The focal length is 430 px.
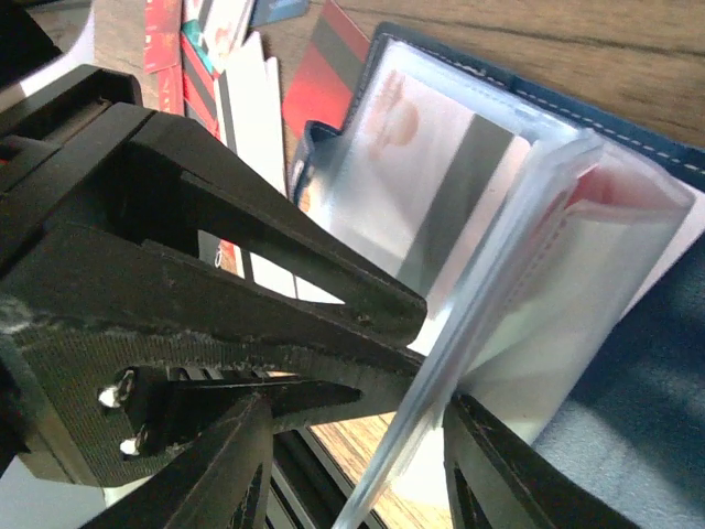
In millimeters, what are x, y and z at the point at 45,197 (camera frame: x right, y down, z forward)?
(-50, -11, 70)

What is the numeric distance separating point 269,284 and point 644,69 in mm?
176

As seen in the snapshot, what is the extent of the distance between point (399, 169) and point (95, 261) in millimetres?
92

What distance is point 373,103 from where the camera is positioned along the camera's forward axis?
0.471 ft

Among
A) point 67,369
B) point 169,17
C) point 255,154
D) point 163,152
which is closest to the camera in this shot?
point 67,369

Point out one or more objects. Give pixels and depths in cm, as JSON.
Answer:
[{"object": "holder", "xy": [639, 364], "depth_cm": 9.4}, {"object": "raised sleeve leaf", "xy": [485, 320], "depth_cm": 8.2}]

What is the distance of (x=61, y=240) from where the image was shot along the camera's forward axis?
0.065m

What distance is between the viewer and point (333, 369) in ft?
0.283

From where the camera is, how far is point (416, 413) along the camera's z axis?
9.0cm

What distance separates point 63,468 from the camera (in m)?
0.090

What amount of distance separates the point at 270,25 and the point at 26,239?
177mm

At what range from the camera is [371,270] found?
103 millimetres

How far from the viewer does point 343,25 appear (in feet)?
0.534

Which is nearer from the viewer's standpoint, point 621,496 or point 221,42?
point 621,496

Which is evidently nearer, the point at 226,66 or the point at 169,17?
the point at 226,66

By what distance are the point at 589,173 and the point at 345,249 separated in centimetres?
5.3

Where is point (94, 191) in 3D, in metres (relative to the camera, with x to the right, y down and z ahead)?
(-0.048, -0.014, 0.080)

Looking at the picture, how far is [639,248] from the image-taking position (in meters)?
0.085
